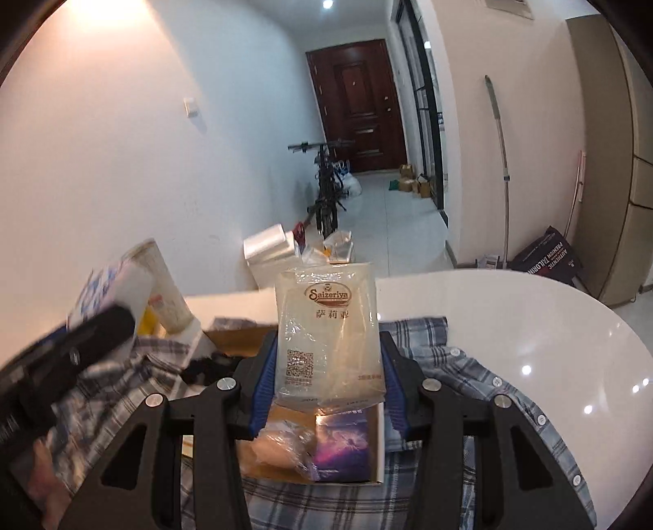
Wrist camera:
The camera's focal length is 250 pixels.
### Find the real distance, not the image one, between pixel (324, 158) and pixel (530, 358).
~227 centimeters

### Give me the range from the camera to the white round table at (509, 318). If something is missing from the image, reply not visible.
~28 centimeters

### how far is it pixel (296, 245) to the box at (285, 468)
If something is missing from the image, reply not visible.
~130 centimeters

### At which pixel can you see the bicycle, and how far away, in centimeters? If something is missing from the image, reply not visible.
(326, 183), 228 centimeters

